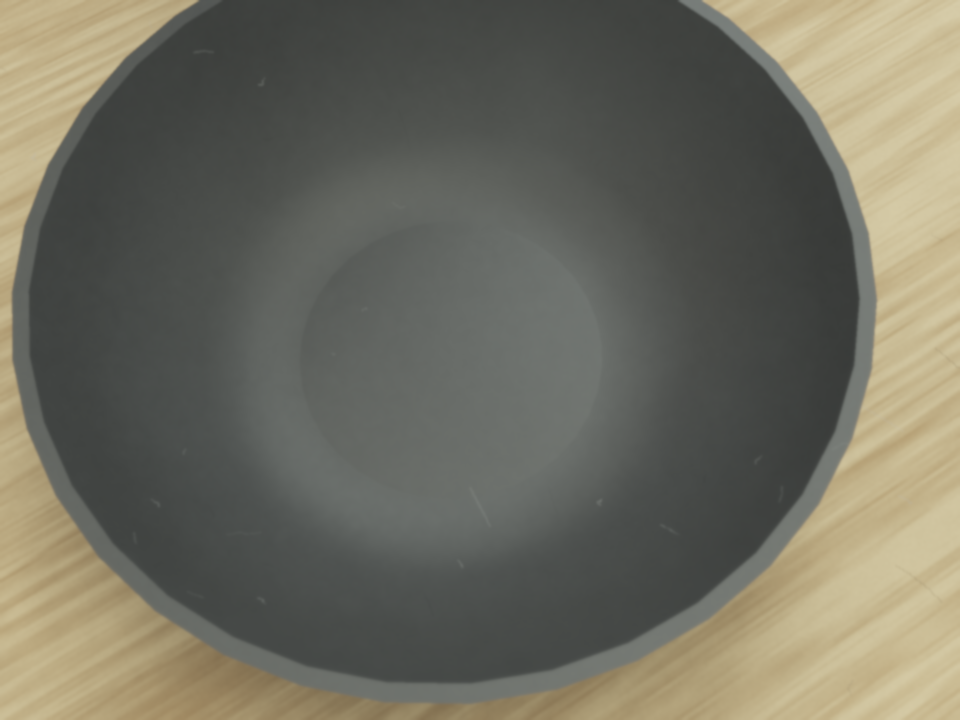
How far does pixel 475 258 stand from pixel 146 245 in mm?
68

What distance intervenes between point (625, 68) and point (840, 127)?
5.8cm

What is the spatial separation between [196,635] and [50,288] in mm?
71

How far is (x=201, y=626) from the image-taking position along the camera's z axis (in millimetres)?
192

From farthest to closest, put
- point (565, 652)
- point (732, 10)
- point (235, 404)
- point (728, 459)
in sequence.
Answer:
point (732, 10)
point (235, 404)
point (728, 459)
point (565, 652)

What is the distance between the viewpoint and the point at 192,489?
22.7cm

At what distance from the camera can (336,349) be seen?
0.25 m

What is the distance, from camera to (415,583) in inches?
8.94

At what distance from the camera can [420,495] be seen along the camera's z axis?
24.1 centimetres

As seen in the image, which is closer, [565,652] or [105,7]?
[565,652]

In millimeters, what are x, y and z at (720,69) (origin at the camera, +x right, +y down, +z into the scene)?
(47, -57, 239)

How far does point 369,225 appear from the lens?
26.5 cm

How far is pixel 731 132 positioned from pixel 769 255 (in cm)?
2.6

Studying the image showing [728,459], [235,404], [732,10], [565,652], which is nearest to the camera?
[565,652]

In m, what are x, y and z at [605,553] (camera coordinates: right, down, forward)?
(0.023, 0.036, 0.225)

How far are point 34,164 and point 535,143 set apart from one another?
113mm

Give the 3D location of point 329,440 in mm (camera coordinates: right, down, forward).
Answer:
(-30, 16, 246)

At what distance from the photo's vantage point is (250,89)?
252mm

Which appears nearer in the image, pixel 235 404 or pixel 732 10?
pixel 235 404

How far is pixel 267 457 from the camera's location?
242 mm

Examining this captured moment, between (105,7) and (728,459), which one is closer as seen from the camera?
(728,459)

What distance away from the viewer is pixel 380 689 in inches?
7.38

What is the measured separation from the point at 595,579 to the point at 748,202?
3.16 inches
